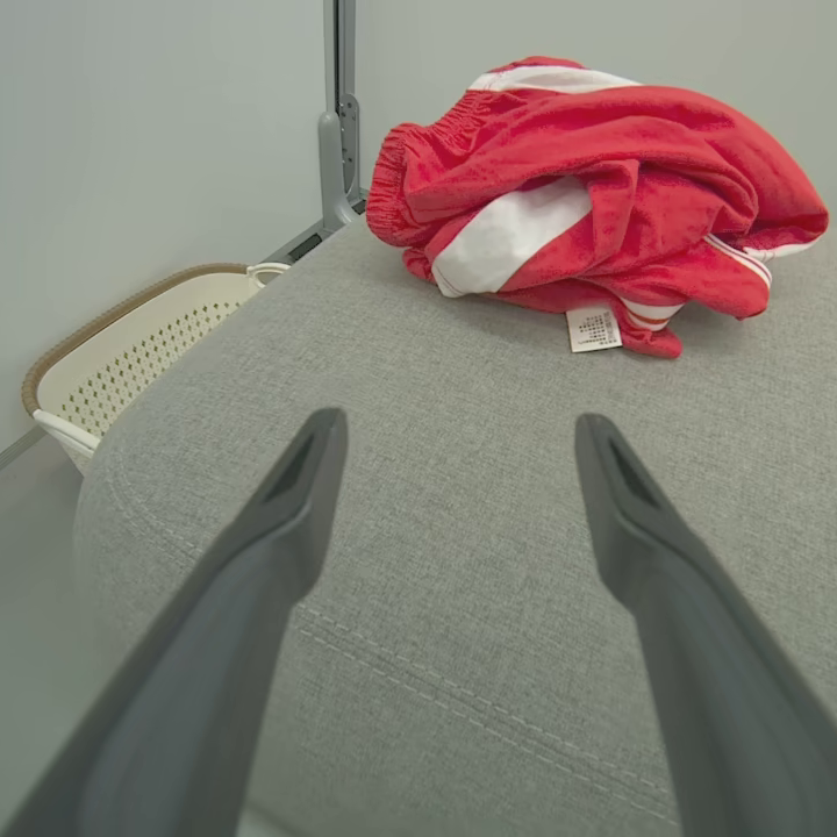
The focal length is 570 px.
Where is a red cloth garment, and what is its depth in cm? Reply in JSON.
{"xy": [591, 190], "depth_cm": 26.5}
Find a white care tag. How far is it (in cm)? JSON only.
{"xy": [591, 321], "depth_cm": 30.9}
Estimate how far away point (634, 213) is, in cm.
27.0
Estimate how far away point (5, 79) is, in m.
0.423
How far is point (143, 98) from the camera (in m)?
0.547
